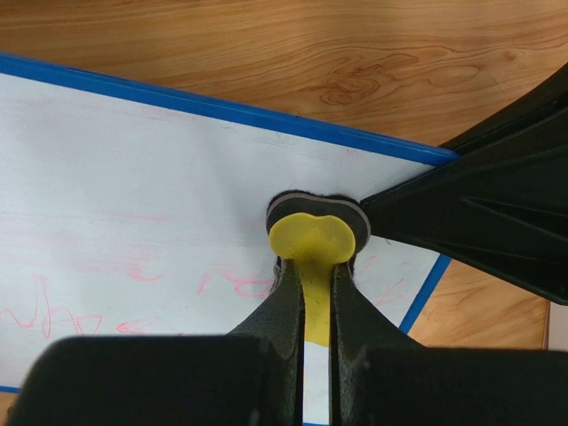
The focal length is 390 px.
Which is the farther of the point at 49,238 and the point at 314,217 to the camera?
the point at 49,238

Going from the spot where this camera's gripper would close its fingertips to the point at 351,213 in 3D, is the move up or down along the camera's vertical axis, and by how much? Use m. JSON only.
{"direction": "up", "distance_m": 0.020}

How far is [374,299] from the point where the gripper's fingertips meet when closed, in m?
0.035

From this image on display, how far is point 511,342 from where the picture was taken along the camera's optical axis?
307 millimetres

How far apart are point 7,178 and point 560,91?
0.191 metres

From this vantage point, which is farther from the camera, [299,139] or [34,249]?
[34,249]

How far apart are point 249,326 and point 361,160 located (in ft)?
0.231

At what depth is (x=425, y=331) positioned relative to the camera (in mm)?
299

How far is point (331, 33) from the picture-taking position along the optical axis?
0.278 m

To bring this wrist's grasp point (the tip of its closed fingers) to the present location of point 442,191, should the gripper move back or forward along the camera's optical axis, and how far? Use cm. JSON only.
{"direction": "back", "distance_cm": 2.5}

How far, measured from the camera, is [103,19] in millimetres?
263

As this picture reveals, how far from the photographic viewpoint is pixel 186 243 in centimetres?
16.0

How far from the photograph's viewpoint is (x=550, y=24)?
0.294m

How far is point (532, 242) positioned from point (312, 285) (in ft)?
0.258

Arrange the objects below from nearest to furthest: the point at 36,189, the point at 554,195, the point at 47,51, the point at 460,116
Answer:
the point at 554,195
the point at 36,189
the point at 47,51
the point at 460,116

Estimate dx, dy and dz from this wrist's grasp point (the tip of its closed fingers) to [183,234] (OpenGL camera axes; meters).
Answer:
(-0.054, 0.012, -0.008)

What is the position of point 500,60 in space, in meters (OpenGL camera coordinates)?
(0.174, 0.123, -0.292)

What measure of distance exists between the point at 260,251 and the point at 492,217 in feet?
0.293

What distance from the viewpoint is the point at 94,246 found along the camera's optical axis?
6.48 inches

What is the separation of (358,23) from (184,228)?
213 millimetres

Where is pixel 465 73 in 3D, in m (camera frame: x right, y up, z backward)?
(0.143, 0.110, -0.290)

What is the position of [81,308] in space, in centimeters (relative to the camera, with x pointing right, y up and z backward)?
(-9.3, -4.4, -18.6)

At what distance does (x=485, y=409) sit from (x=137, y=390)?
3.0 centimetres

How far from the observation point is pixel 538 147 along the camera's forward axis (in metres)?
0.103

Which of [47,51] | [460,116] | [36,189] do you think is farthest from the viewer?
[460,116]

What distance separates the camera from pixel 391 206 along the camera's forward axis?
13.3cm

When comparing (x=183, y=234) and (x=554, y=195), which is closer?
(x=554, y=195)
